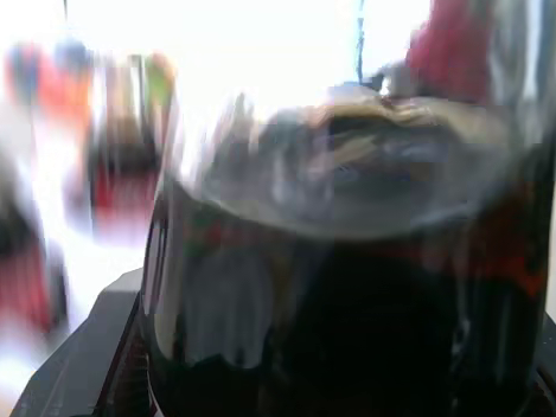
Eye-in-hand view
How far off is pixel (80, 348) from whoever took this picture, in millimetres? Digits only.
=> 64
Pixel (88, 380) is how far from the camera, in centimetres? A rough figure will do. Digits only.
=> 6
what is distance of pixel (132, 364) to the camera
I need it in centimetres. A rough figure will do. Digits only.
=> 6
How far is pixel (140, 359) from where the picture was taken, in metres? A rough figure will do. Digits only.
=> 0.07
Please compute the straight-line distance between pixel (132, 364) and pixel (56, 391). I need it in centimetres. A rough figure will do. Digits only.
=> 1
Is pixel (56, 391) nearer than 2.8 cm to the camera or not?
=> no
